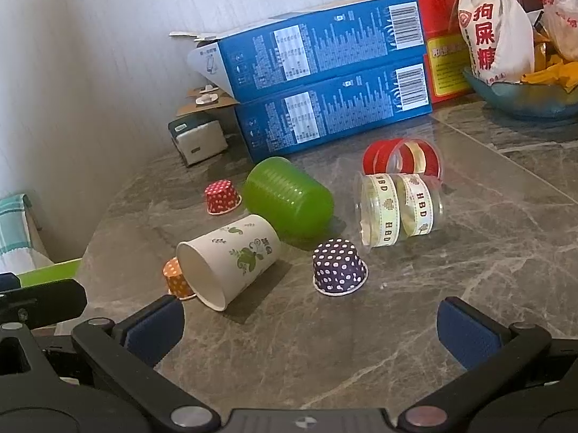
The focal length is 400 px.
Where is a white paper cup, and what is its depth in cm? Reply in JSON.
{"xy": [222, 262], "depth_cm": 33.3}
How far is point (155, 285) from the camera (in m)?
0.422
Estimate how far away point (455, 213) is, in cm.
39.4
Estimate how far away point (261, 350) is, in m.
0.306
